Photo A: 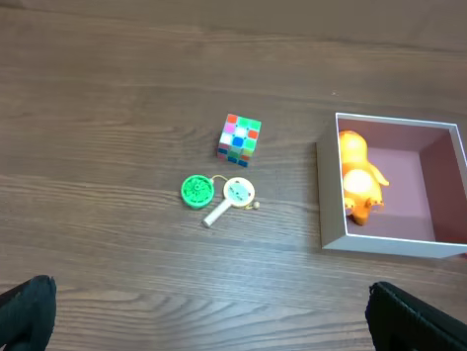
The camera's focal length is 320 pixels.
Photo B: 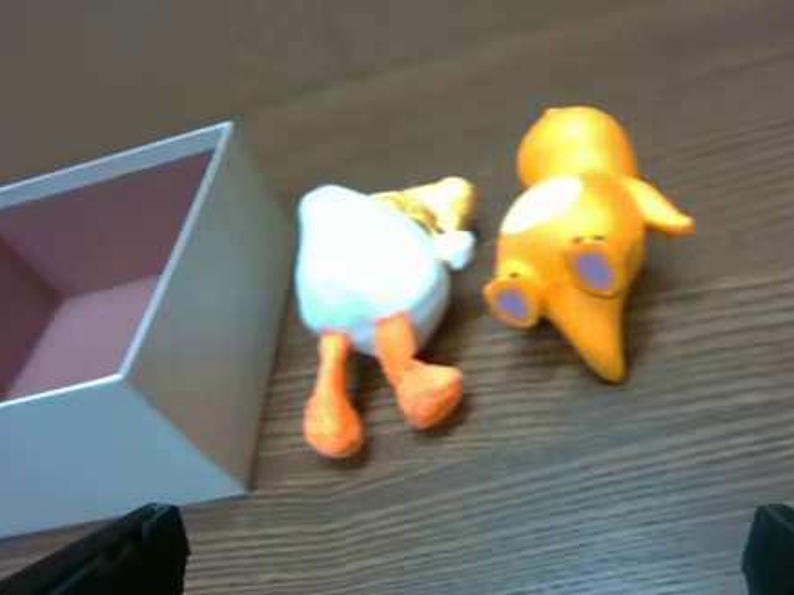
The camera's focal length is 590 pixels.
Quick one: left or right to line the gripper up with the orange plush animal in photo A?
right
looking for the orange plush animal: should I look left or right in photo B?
right
